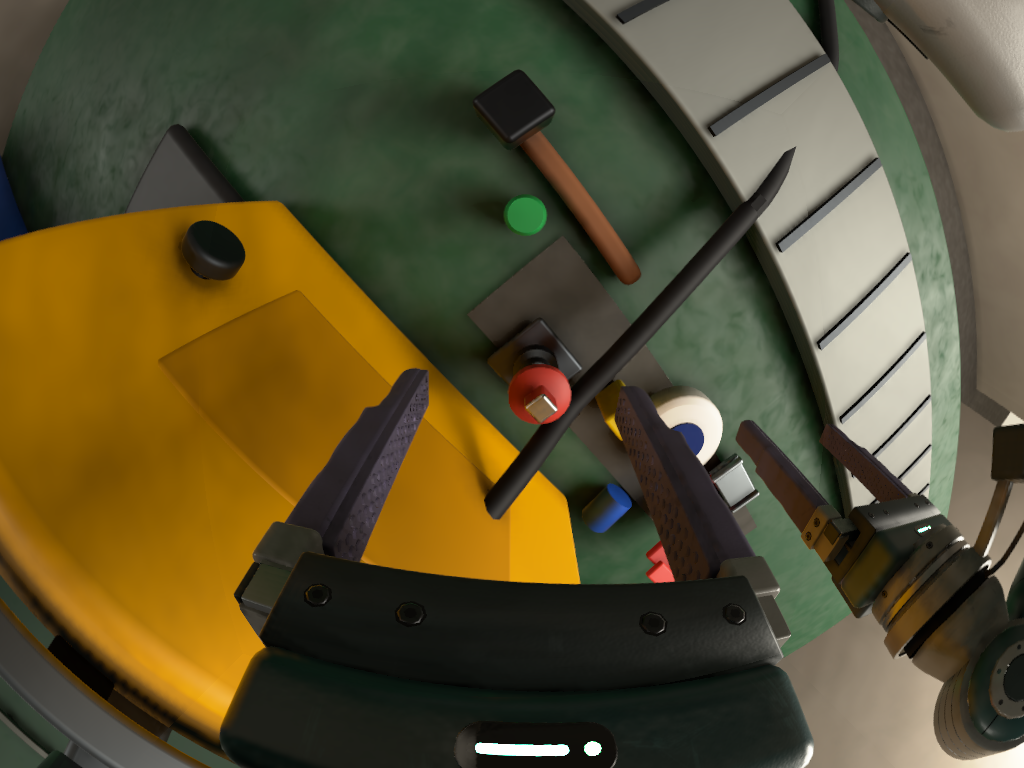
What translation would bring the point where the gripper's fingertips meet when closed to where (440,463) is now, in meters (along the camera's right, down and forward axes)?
(-0.059, 0.055, 0.126)

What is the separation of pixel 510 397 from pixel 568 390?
0.048m

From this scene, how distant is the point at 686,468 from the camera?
108 mm

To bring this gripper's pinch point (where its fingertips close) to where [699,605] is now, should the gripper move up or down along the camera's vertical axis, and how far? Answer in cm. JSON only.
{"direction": "down", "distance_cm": 3.2}

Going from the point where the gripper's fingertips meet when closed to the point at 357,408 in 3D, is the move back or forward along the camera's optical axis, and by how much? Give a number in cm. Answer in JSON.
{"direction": "forward", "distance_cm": 8.3}

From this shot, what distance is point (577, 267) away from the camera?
1.196 feet

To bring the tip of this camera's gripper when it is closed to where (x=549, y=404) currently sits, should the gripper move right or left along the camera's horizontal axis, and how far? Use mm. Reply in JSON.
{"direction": "right", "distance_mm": 24}

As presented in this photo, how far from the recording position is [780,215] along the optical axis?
0.303 m

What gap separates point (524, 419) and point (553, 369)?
5.0 cm

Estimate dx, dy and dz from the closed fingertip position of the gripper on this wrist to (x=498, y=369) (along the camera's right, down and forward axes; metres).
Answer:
(-0.018, -0.019, 0.224)

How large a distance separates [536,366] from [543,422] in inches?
1.96

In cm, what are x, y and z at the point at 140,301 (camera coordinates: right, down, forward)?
(-18.9, -4.2, 13.7)

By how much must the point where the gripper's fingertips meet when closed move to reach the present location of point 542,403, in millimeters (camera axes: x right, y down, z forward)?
(18, 10, 136)

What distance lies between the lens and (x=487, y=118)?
0.854 ft

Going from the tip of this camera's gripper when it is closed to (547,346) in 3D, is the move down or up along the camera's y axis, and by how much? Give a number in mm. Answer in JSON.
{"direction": "up", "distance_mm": 41}

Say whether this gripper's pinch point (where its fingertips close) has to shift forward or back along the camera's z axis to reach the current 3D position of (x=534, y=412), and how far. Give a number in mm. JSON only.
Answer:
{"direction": "forward", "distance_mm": 139}

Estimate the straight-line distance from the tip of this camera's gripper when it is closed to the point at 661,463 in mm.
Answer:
71

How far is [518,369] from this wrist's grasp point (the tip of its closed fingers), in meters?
0.209

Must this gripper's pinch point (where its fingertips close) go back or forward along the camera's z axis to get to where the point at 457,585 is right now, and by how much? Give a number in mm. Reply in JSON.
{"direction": "back", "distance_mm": 111}

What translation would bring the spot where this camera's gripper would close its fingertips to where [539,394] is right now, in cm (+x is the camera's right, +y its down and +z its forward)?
(1.6, 0.3, 13.6)
